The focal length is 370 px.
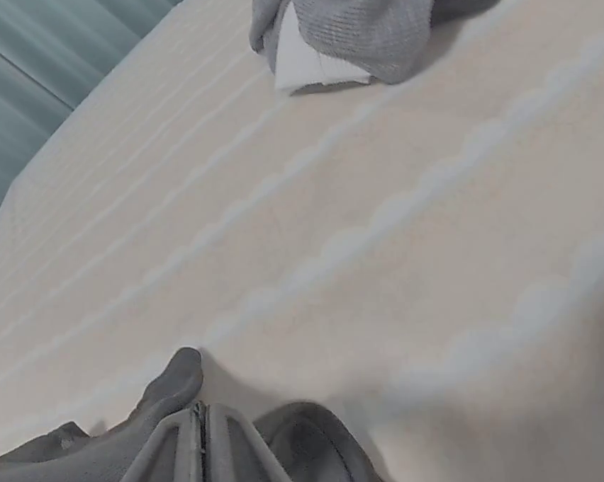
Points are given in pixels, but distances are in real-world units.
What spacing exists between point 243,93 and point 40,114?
1.370 metres

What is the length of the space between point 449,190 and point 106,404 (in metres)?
0.249

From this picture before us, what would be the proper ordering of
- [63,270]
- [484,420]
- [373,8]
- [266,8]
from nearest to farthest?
[484,420], [373,8], [266,8], [63,270]

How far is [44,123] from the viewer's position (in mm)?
1229

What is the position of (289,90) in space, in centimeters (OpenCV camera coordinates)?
(-0.6, -12.4, 29.4)

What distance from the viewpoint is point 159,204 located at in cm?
32.1

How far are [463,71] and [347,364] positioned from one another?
174 millimetres

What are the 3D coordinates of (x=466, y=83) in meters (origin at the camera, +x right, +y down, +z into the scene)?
(0.097, -0.086, 0.199)

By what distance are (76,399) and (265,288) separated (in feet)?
0.601

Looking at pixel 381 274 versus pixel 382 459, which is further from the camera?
pixel 381 274

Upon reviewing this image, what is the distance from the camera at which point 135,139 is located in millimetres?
462

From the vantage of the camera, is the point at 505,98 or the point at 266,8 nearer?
the point at 505,98

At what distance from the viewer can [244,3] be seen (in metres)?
0.508

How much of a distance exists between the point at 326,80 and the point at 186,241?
0.155 m

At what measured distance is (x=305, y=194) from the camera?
22.5 centimetres

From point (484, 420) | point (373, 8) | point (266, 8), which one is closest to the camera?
point (484, 420)

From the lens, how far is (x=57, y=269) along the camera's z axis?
1.262 feet

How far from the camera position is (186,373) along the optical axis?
18.6cm

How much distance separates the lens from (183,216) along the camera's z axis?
0.287 m

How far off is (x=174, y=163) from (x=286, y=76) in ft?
0.494

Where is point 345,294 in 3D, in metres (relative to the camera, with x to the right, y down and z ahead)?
(0.021, 0.025, 0.177)

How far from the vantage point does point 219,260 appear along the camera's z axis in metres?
0.236

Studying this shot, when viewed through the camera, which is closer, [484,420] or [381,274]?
[484,420]
